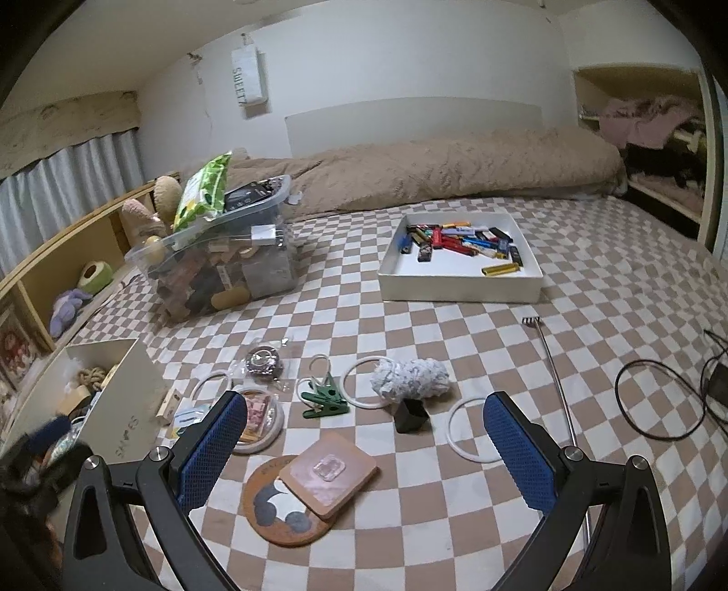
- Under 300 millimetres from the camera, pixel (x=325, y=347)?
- No.
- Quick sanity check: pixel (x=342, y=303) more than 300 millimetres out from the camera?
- Yes.
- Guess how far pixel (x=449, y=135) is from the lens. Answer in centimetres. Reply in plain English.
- The estimated depth of pixel (x=449, y=135) from the camera is 88.9 centimetres.
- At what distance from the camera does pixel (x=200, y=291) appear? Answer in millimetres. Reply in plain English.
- The depth of pixel (x=200, y=291) is 519 millimetres.
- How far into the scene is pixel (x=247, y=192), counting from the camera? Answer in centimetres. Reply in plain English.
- Measured from the camera, pixel (x=247, y=192) is 48.6 centimetres away.
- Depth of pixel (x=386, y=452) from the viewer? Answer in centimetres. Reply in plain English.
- The estimated depth of pixel (x=386, y=452) from the camera is 25.0 centimetres.
